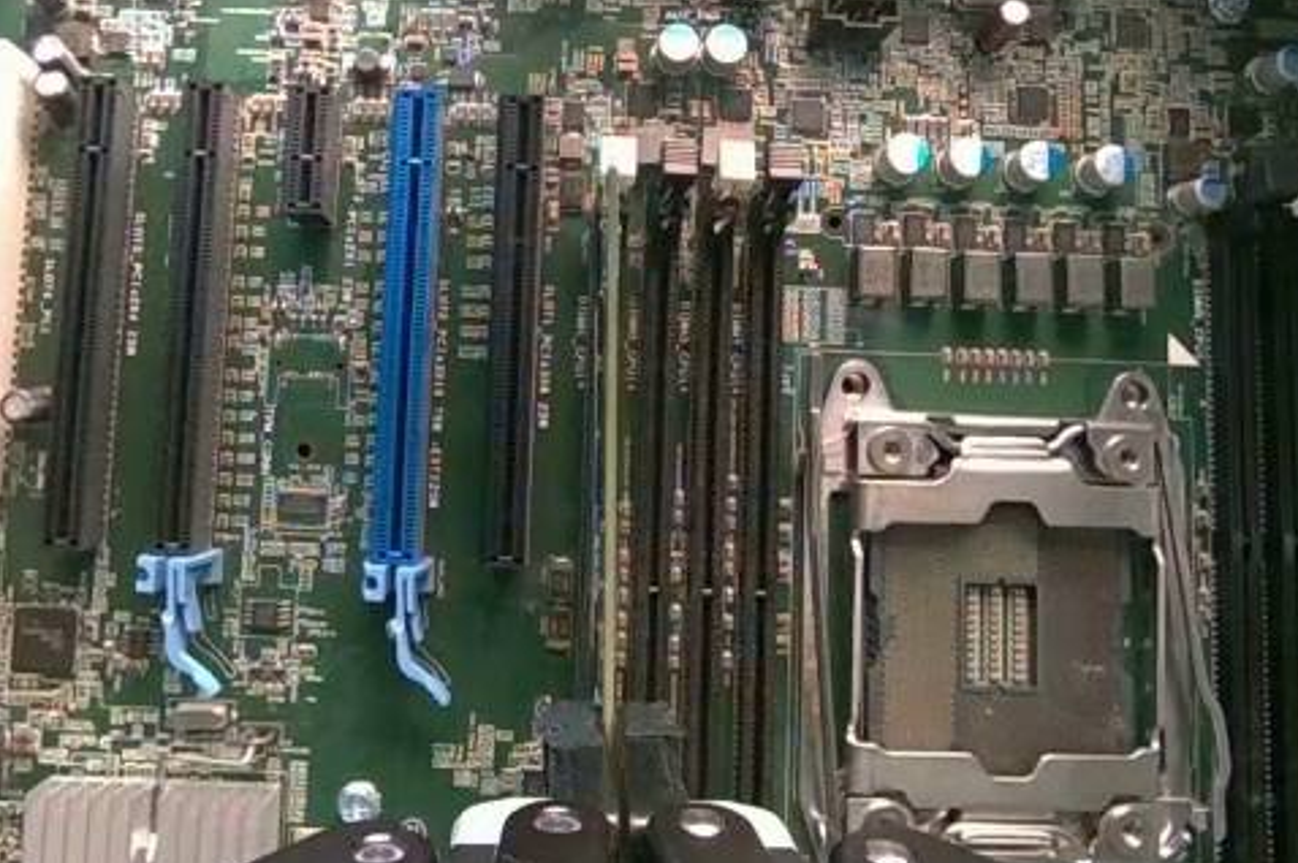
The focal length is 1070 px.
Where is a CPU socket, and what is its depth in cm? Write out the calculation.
Pixel: (1008, 611)
Endpoints: (809, 629), (1200, 643)
Size in the image = sqrt((1200 - 809)^2 + (643 - 629)^2) = 391 px
Real size: about 7.6 cm
Distance from the camera = focal length * real size / size in the image = 1070 * 7.6 / 391 = 20.8 cm
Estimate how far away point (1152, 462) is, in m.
0.208
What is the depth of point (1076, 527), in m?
0.207
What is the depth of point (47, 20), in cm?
21.6
